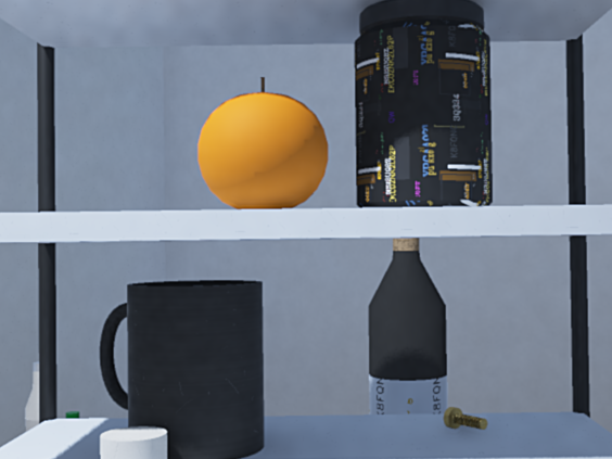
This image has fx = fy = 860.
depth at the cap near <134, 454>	49.7 cm
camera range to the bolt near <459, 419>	60.6 cm
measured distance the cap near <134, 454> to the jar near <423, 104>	26.7 cm
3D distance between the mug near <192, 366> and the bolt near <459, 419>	20.1 cm
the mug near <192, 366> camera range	53.1 cm
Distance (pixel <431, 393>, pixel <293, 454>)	40.4 cm
